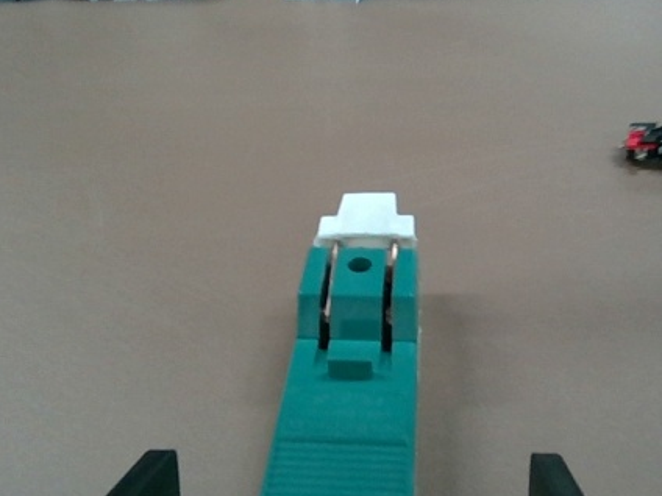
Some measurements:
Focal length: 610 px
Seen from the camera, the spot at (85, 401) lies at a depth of 24 cm.
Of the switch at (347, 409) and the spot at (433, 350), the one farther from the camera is the spot at (433, 350).
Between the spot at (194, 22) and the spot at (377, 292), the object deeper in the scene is the spot at (194, 22).
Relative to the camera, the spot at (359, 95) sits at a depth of 46 cm.
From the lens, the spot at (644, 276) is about 27 cm away.
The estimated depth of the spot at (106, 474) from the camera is 21 cm.
